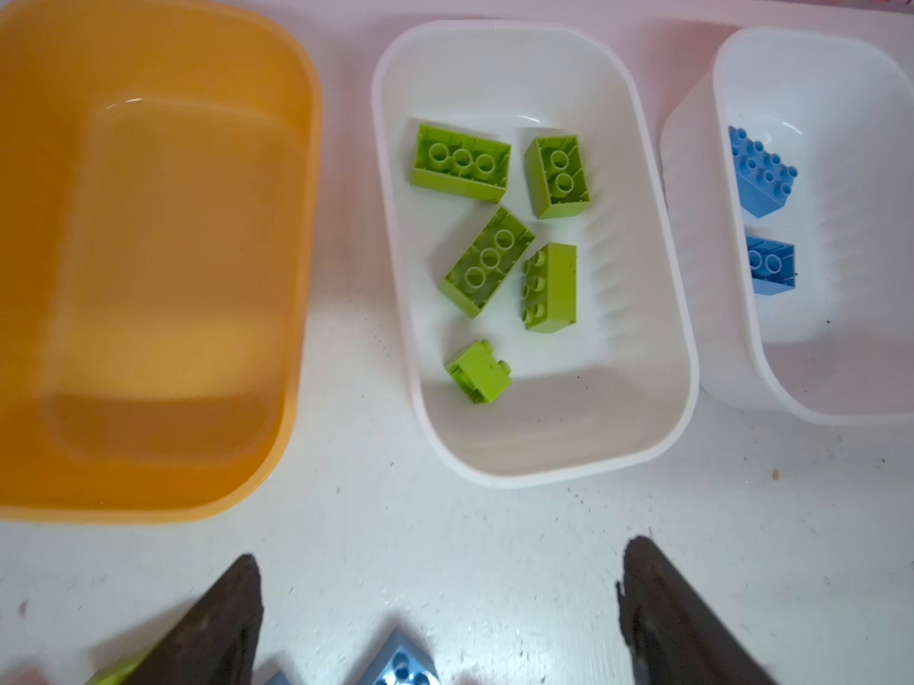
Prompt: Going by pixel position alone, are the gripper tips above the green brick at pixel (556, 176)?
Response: No

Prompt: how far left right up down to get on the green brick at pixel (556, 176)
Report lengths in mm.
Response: Right: 106 mm; up: 60 mm

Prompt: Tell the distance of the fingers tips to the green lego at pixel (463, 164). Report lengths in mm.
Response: About 252 mm

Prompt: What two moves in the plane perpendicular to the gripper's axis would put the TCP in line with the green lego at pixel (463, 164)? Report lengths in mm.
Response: Right: 41 mm; up: 68 mm

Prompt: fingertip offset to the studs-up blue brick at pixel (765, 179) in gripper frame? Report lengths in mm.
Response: Right: 270 mm; up: 57 mm; forward: 258 mm

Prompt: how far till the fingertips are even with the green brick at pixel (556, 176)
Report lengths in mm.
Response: About 239 mm

